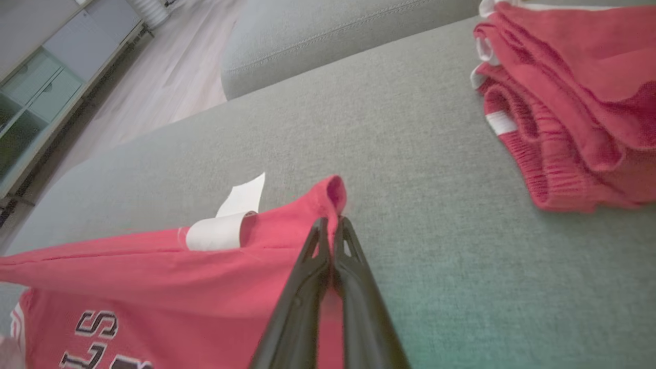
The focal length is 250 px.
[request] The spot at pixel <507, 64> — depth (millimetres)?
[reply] 140 mm.
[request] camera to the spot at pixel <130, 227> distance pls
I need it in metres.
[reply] 0.268 m.
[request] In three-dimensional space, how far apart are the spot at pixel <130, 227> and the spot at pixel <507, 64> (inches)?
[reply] 14.1 in.
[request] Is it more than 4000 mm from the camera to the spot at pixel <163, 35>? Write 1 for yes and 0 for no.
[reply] 0
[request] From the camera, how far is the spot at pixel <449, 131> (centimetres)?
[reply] 18.5 cm.
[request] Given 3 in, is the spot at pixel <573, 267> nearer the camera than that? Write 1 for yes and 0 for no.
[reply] 0
